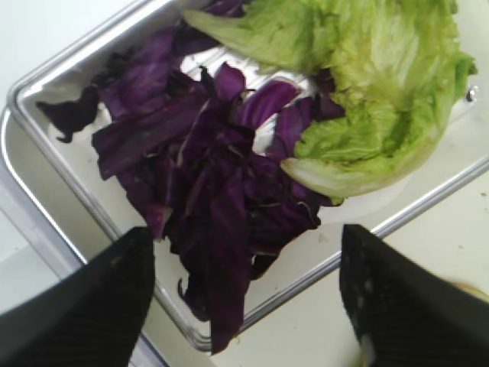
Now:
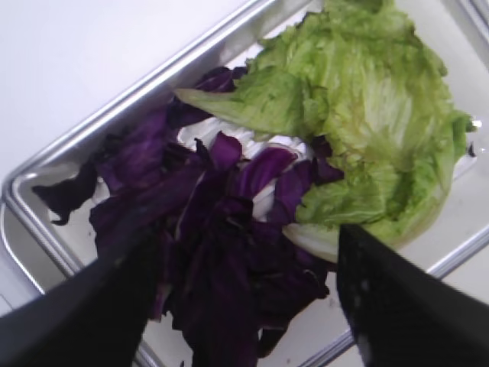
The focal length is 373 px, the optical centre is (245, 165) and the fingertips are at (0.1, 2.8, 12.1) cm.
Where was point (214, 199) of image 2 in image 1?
[217, 130]
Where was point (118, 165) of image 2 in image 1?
[123, 88]
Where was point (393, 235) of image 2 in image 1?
[386, 171]
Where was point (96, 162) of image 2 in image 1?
[98, 87]
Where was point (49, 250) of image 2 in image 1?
[54, 163]
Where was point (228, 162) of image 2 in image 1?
[231, 93]
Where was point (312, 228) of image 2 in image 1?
[309, 163]
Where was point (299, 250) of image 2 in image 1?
[295, 183]
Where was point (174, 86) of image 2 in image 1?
[182, 6]
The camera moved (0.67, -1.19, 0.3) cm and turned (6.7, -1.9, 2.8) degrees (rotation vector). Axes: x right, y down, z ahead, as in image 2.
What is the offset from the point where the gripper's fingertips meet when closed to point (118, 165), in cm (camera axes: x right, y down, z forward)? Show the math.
Same point in image 1: (123, 88)
Lens distortion: small
Corrected for the turn = (123, 88) rotated by (-6.7, 1.9, -2.8) degrees = (136, 139)
Shift in y = 139 − 165 = -26 px
Pixels from centre = 139 − 165 = -26 px
Depth = (focal length × move down − pixels from centre × move ahead) / shift = (373 × (-1.19) − (-26) × 0.3) / (-26) = (-443.87 − (-7.8)) / (-26) = -436.07 / (-26) = 16.8 cm
Right of the camera = (x − centre x) × depth / focal length = (118 − 245) × 16.8 / 373 = -5.7 cm
Down from the camera = (y − centre y) × depth / focal length = (165 − 165) × 16.8 / 373 = 0.0 cm
Offset = (right, down, depth) − fingertips = (-5.7, 0.0, 16.8) − (0.1, 2.8, 12.1) = (-5.8, -2.8, 4.7) cm
Between the fingers? no
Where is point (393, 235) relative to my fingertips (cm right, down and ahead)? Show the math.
Same point in image 1: (386, 171)
Lens distortion: small
Corrected for the turn = (386, 171) rotated by (-6.7, 1.9, -2.8) degrees = (403, 208)
Shift in y = 208 − 235 = -27 px
Pixels from centre = 208 − 165 = 43 px
Depth = (focal length × move down − pixels from centre × move ahead) / shift = (373 × (-1.19) − 43 × 0.3) / (-27) = (-443.87 − 12.9) / (-27) = -456.77 / (-27) = 16.9 cm
Right of the camera = (x − centre x) × depth / focal length = (393 − 245) × 16.9 / 373 = 6.7 cm
Down from the camera = (y − centre y) × depth / focal length = (235 − 165) × 16.9 / 373 = 3.2 cm
Offset = (right, down, depth) − fingertips = (6.7, 3.2, 16.9) − (0.1, 2.8, 12.1) = (6.6, 0.4, 4.8) cm
Between the fingers? no
